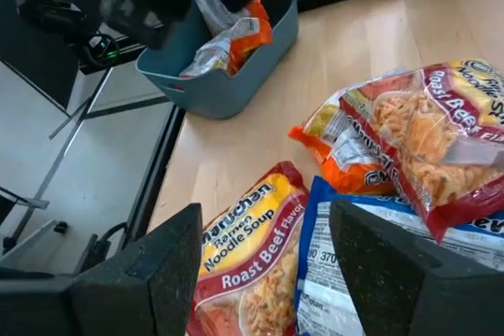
camera image wise should i go up or down to be aiming at the teal bin at (245, 76)

Up

